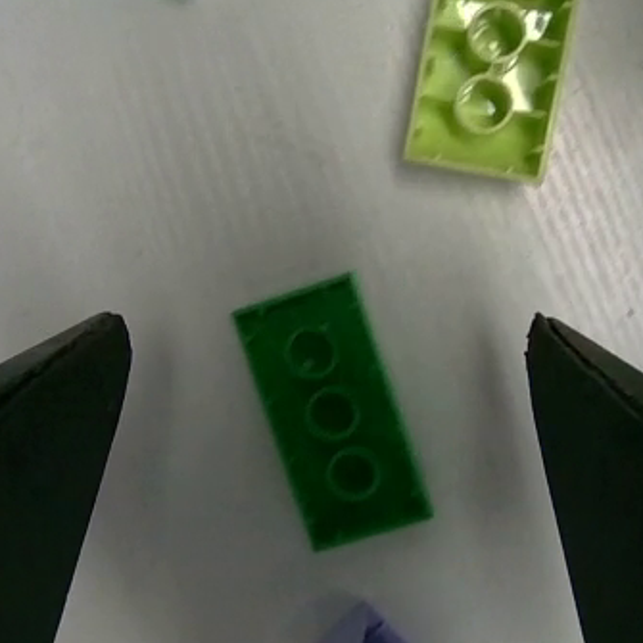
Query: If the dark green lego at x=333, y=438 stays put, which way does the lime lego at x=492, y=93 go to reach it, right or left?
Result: left
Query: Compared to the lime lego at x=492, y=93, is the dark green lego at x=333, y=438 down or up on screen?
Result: down
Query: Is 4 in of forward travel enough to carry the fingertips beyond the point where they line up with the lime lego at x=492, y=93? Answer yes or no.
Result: yes
